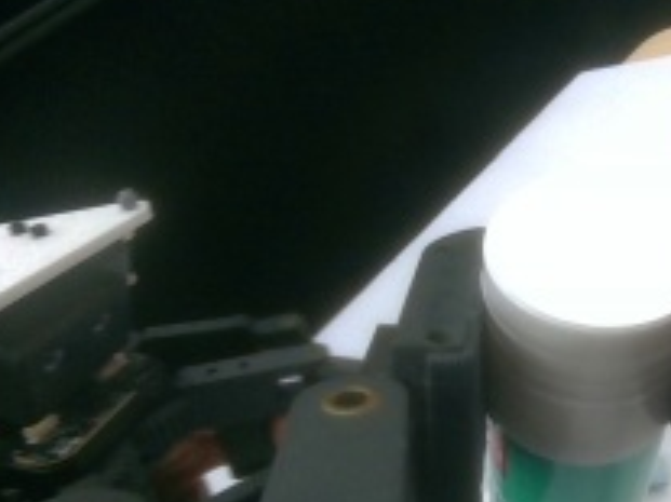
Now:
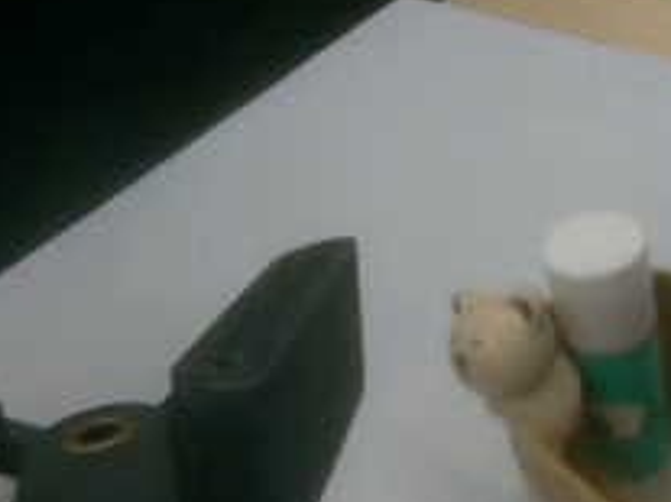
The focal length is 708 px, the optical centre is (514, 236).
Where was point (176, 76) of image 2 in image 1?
[395, 235]
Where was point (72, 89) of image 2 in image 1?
[318, 261]
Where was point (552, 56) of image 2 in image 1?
out of view
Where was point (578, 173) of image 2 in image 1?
out of view
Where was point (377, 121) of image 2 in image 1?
[584, 152]
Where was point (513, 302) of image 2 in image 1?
out of view
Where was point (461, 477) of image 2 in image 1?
out of view
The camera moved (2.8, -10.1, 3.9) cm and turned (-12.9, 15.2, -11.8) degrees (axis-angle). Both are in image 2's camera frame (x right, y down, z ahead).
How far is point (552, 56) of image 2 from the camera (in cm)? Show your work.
Match in image 1: out of view, so can't triangulate
Depth ≈ 43.9 cm
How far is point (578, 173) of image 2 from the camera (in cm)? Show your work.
Match in image 1: out of view, so can't triangulate
Depth ≈ 35.7 cm
